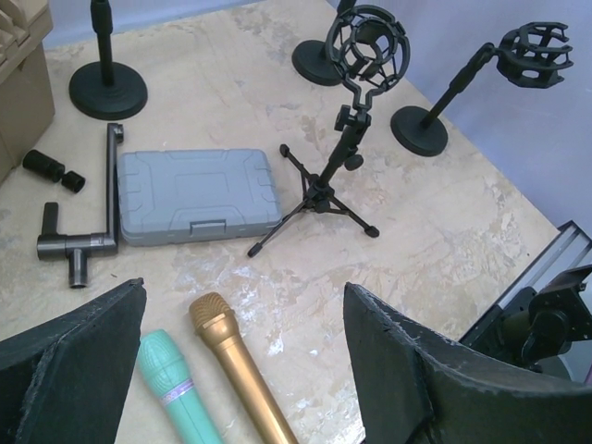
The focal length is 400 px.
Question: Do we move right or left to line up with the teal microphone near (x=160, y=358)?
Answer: Left

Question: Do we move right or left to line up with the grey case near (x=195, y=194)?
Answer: Left

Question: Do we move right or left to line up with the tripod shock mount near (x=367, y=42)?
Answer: Right

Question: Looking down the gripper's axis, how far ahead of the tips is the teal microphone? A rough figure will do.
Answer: 0.08 metres

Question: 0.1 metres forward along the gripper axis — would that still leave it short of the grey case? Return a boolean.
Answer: True

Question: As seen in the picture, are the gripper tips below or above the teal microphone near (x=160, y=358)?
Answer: Above

